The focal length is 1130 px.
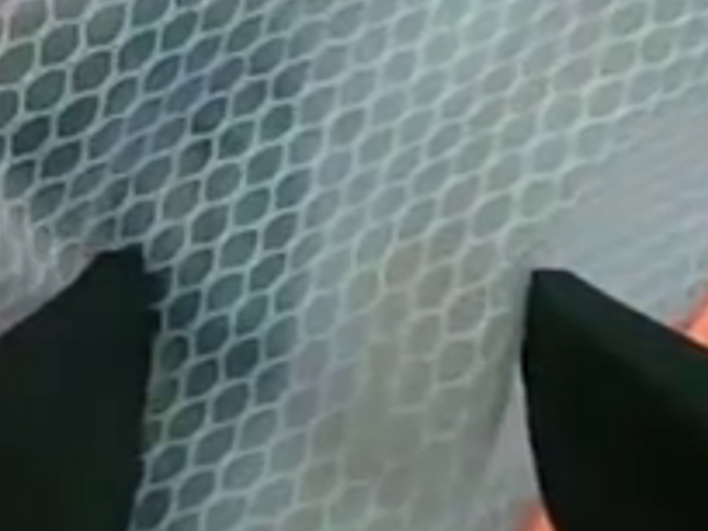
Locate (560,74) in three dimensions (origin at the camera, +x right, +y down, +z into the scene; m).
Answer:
(0.023, -0.021, 0.125)

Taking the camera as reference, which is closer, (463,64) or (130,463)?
(130,463)

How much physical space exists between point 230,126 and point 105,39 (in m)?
0.01

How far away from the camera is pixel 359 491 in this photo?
116 mm

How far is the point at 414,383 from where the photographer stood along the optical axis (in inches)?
4.63

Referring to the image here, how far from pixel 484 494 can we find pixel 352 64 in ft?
0.15

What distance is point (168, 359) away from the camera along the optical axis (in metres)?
0.11

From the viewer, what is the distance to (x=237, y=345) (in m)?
0.11

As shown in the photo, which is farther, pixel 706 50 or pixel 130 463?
pixel 706 50

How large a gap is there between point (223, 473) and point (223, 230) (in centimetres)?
2.4

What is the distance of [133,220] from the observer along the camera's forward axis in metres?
0.11

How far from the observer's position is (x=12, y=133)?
0.10 metres

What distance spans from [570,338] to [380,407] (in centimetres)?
2.8

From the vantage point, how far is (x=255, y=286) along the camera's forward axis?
0.368 feet

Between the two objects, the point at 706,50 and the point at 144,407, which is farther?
the point at 706,50

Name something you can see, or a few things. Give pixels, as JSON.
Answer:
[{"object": "mesh", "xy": [272, 168]}]

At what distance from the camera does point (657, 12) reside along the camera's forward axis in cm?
13.1

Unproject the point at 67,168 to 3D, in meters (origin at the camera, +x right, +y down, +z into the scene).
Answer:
(-0.028, -0.009, 0.107)
